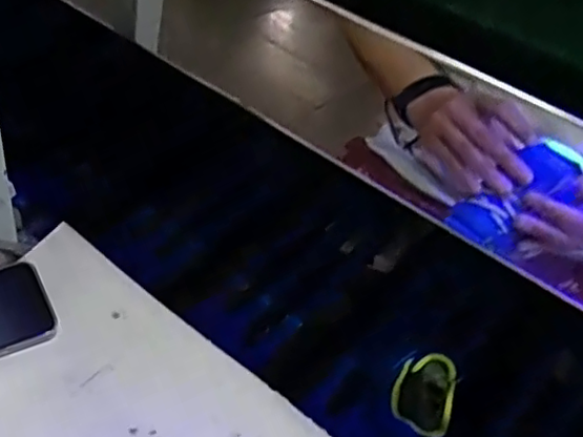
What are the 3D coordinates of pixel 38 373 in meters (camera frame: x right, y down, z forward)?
(-0.201, 0.124, 0.477)

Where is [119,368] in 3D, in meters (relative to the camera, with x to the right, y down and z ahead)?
(-0.140, 0.122, 0.499)

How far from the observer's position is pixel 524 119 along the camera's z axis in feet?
1.839

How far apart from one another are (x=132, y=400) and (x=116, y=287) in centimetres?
11.0

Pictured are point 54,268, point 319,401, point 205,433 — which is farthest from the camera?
point 319,401

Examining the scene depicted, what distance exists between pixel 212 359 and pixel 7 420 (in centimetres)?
17.1

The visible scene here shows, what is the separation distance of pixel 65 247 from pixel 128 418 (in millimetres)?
175

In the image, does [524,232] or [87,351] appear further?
[524,232]

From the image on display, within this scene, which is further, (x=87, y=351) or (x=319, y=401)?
(x=319, y=401)

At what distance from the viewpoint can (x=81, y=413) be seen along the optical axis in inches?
18.31

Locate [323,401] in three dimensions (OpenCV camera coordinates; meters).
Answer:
(0.026, 0.171, 0.602)

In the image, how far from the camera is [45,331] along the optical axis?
0.494m

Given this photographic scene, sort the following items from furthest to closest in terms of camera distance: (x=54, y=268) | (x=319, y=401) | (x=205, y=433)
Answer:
1. (x=319, y=401)
2. (x=54, y=268)
3. (x=205, y=433)

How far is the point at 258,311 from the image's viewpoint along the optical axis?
0.663 metres

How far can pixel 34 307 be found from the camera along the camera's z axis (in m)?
0.505

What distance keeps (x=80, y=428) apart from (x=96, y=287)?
0.434 ft

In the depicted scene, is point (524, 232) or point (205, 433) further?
point (524, 232)

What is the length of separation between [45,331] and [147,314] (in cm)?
9.0

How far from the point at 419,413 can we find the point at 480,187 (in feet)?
0.655

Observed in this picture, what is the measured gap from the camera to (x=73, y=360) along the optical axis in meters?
0.493

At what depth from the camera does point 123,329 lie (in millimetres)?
528

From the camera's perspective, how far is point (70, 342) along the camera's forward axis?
1.651ft

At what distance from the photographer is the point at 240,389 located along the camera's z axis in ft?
1.687
